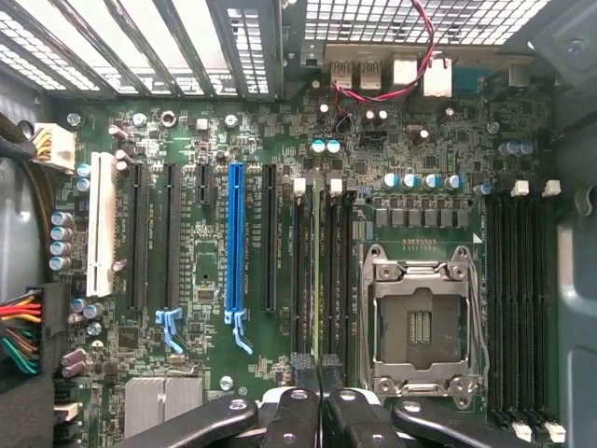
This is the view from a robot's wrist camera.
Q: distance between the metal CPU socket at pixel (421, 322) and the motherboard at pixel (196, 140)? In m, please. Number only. 0.183
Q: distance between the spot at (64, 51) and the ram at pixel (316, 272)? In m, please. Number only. 0.177
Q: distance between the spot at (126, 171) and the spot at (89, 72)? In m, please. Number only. 0.057
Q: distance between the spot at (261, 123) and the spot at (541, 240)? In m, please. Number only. 0.195
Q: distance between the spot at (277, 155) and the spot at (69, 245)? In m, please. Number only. 0.142
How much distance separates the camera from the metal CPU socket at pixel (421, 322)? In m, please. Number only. 0.231
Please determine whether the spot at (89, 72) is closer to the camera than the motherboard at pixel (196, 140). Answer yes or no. Yes.
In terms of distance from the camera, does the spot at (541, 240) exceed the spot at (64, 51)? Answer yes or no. Yes.
